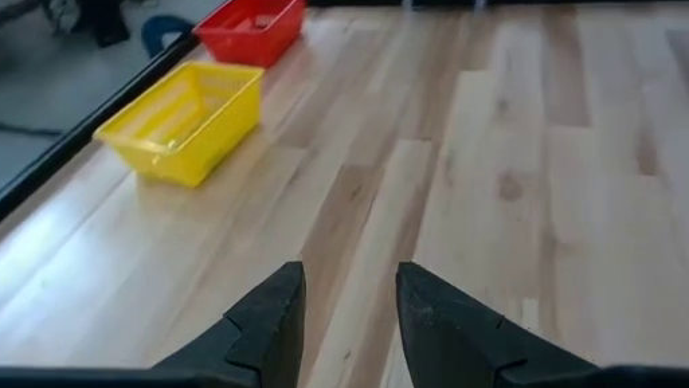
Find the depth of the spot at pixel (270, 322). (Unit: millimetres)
71 mm
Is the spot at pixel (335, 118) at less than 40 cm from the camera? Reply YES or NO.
NO
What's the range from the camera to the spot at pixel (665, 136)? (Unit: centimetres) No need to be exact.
41 cm
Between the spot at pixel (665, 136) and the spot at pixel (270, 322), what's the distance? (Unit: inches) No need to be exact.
18 in
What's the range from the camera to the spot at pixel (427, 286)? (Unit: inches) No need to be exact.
4 in
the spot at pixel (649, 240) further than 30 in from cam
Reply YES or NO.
NO
